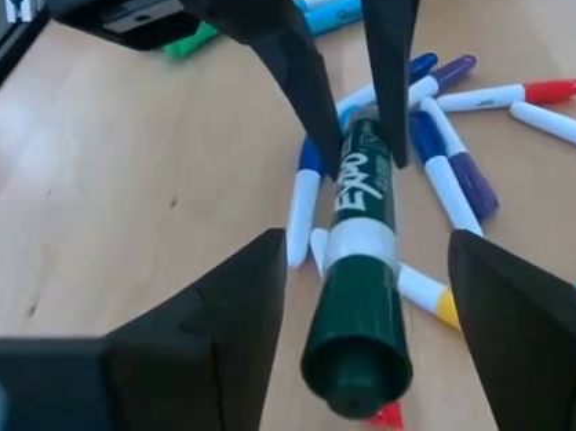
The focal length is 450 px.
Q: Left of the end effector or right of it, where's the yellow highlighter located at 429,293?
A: Right
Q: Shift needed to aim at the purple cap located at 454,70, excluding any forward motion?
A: 6.8 centimetres right and 2.3 centimetres up
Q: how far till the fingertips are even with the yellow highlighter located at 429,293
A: ~5.7 centimetres
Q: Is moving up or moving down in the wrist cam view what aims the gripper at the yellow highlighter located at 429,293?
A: Down
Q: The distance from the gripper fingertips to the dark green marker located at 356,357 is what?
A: ~3.8 centimetres
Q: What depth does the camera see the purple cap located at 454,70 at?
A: ~27.6 centimetres
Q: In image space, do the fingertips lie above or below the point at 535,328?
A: Above
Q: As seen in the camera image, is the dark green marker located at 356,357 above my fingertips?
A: No
